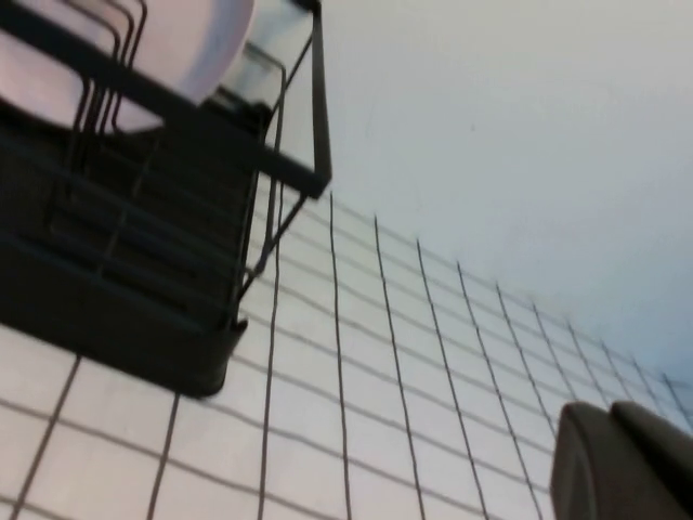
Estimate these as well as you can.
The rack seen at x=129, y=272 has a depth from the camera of 314 mm.
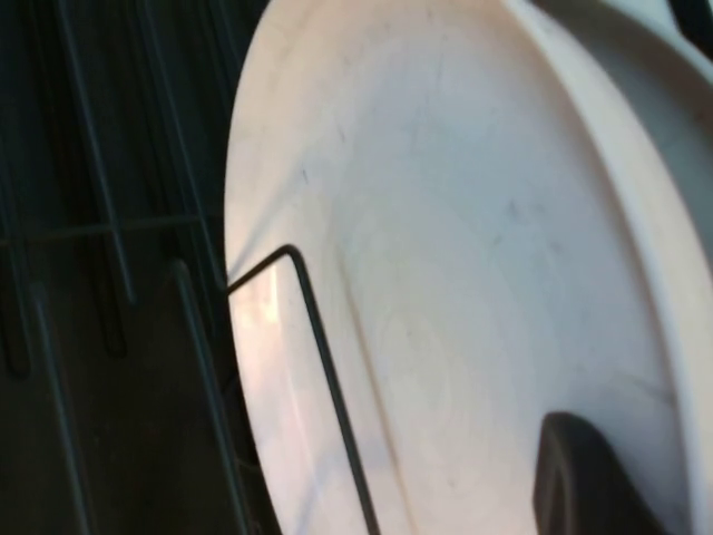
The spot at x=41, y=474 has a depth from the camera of 219 mm.
